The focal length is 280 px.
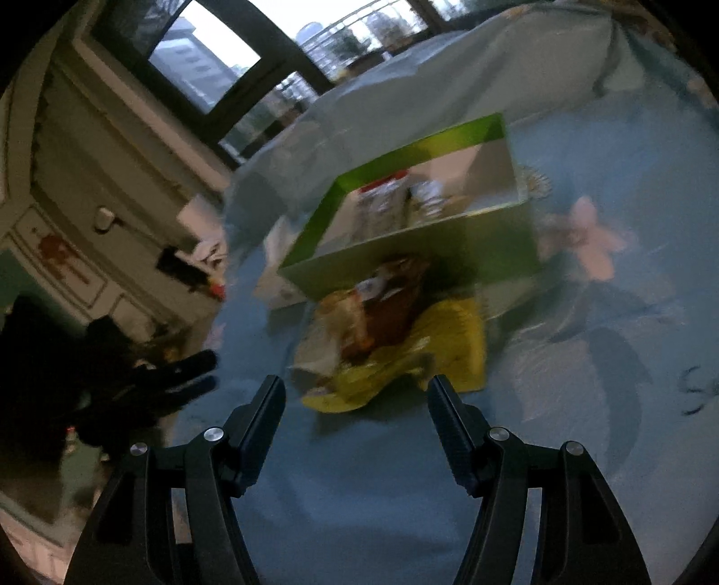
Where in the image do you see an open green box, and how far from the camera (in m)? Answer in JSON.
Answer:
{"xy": [450, 252], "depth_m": 0.193}

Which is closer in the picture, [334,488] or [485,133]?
[334,488]

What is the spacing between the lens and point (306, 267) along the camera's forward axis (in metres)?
0.27

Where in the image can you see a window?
(202,59)

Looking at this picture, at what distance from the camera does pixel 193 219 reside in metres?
1.04

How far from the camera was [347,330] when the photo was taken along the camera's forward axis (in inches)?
10.02

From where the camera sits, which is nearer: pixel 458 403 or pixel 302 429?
pixel 458 403

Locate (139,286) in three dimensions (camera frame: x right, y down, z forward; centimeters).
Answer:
(-181.8, -17.7, 178.9)

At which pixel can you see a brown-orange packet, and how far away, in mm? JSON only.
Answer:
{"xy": [391, 306], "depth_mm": 196}

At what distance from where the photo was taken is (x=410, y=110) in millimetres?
417

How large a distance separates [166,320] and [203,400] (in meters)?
2.16

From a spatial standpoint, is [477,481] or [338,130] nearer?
[477,481]

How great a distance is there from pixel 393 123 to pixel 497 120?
266 mm

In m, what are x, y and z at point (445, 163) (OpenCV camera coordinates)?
(0.114, -0.187, 0.312)

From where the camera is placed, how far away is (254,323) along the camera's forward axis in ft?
1.40

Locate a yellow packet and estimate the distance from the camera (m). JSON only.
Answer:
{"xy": [450, 356], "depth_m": 0.181}

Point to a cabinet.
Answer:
[90, 216]

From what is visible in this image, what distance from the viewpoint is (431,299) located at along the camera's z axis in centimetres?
23.1

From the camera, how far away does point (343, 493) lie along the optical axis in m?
0.17

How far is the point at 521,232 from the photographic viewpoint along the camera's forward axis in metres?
0.15

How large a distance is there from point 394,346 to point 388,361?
0.043ft

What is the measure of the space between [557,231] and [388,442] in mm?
216
